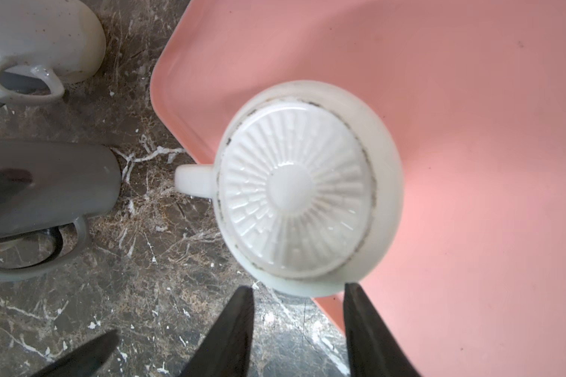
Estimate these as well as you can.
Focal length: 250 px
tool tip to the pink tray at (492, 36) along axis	0.106 meters
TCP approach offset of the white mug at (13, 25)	0.175 meters
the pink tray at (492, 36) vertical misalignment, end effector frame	up 0.079 meters
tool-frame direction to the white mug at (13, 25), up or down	up
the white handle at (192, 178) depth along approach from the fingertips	0.059 meters
